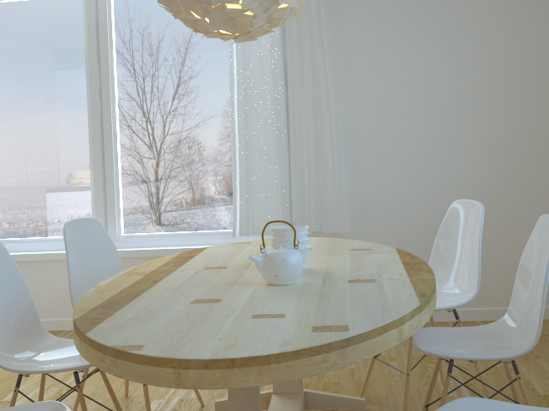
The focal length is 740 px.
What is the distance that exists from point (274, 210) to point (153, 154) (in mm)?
975

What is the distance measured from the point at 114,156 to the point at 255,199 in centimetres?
109

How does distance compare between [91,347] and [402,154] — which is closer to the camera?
[91,347]

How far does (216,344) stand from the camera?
1.78 meters

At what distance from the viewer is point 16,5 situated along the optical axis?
522cm

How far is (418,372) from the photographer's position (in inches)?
155

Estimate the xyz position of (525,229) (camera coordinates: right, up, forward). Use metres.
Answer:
(1.62, -0.15, 4.90)

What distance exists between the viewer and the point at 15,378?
13.6ft

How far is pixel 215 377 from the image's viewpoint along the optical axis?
1.66 m

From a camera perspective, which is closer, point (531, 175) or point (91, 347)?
point (91, 347)

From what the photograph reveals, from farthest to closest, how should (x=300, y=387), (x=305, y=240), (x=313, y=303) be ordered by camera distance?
(x=300, y=387), (x=305, y=240), (x=313, y=303)

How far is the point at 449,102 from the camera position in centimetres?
488

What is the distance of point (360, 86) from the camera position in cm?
493

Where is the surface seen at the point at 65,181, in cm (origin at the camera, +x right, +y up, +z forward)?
(-149, 17, 528)

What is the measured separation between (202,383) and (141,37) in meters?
3.90

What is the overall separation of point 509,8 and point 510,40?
21cm

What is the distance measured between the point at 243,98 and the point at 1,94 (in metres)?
1.81

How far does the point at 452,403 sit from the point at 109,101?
3742mm

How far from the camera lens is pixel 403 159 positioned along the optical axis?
4937mm

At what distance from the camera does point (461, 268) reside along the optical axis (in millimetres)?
3459

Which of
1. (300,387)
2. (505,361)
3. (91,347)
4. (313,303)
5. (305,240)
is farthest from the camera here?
(300,387)

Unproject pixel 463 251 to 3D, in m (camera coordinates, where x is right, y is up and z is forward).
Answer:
(0.87, -0.21, 3.47)

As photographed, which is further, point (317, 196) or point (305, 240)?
point (317, 196)
